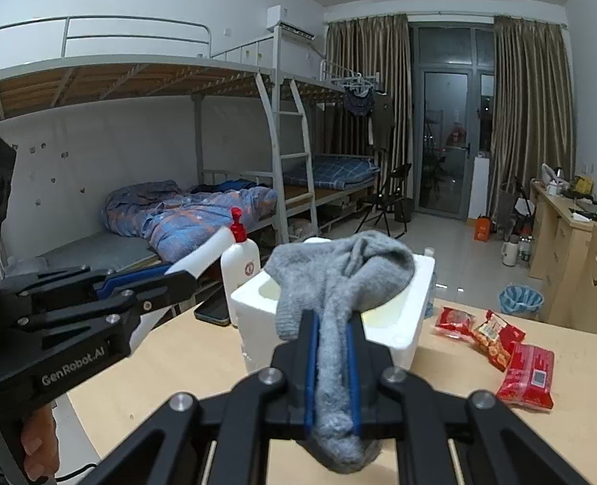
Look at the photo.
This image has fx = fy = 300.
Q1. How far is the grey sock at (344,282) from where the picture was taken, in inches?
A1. That's 5.0 in.

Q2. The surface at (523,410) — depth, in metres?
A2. Roughly 0.249 m.

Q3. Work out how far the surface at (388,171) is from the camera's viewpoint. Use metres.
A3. Approximately 3.595 m.

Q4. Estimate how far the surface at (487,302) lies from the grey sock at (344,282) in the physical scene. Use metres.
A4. The distance is about 2.067 m.

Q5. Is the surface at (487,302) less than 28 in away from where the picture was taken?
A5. no

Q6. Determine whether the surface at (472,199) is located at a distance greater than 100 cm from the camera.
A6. yes

